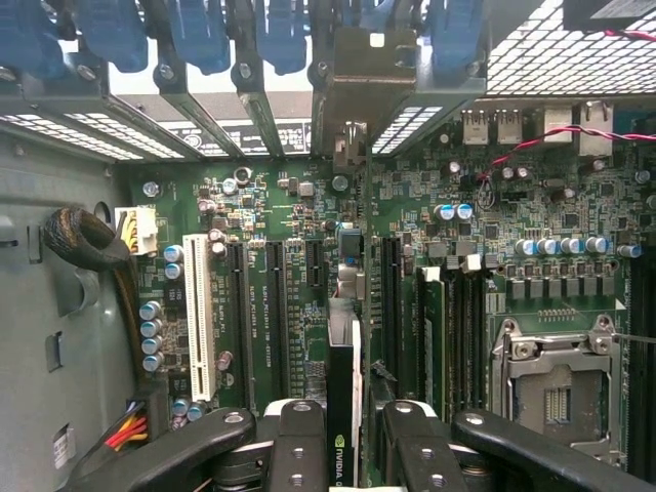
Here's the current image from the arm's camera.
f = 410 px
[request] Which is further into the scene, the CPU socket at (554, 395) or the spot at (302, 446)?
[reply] the CPU socket at (554, 395)
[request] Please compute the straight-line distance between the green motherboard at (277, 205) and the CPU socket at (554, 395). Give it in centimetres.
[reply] about 18.9 centimeters
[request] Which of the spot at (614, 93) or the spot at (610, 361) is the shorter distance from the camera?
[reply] the spot at (614, 93)
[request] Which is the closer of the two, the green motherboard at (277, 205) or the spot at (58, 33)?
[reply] the spot at (58, 33)
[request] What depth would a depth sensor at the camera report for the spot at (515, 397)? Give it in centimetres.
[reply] about 22.6 centimeters
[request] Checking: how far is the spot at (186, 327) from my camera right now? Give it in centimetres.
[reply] about 21.7 centimeters
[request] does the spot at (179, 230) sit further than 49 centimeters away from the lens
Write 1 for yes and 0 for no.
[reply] 0
